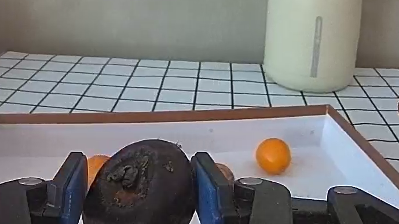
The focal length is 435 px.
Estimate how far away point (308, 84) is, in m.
0.542
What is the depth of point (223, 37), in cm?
69.6
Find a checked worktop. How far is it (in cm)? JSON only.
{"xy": [140, 81], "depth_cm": 60.7}
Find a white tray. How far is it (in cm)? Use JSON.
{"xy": [342, 139], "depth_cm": 37.0}
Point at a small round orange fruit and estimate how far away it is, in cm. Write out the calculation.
Position in the image: (273, 155)
Opposite edges: (260, 169), (287, 142)
Apparent size = √((287 − 260)² + (169 − 142)²) = 38 px
True size ≈ 3.4 cm
Distance = focal length × true size / apparent size = 435 × 3.4 / 38 = 38.9 cm
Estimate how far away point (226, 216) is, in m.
0.097
